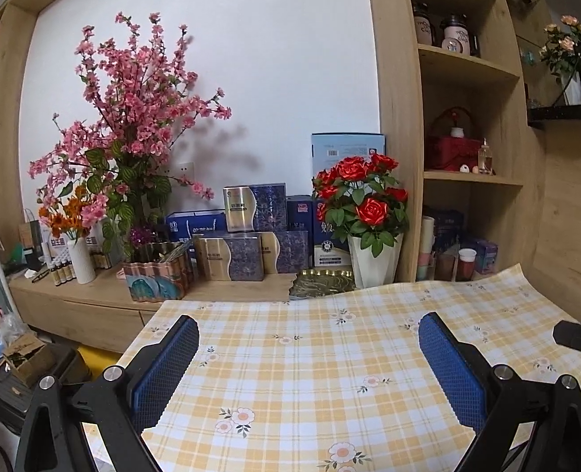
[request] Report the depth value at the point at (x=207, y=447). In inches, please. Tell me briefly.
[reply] The distance between the lens and the point at (x=207, y=447) is 12.2 in.
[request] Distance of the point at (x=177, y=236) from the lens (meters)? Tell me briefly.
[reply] Looking through the camera, the point at (x=177, y=236) is about 1.041 m away.
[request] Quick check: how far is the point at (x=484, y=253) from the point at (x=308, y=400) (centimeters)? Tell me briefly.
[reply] The estimated distance from the point at (x=308, y=400) to the point at (x=484, y=253) is 83.3 cm.
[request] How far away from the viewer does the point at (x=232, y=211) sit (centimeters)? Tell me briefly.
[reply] The estimated depth of the point at (x=232, y=211) from the camera is 92.8 cm.
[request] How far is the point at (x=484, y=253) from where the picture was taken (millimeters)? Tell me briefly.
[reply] Measured from the camera, the point at (x=484, y=253) is 826 mm away.
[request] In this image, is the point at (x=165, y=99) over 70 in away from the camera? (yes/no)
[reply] No.
